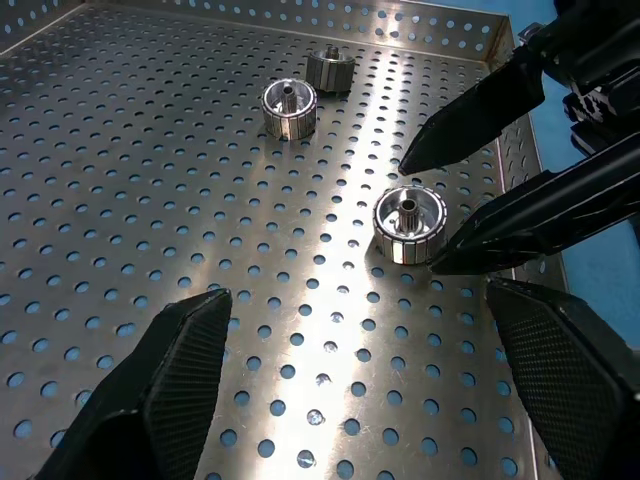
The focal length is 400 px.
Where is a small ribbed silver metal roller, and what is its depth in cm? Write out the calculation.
Pixel: (290, 100)
Opposite edges: (289, 79), (289, 139)
Size in pixels = 139 − 79 = 60 px
True size ≈ 4.1 cm
Distance from the camera = focal length × true size / size in pixels = 400 × 4.1 / 60 = 27.3 cm
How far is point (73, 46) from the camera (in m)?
0.336
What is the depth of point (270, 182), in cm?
24.2
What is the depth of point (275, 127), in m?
0.262
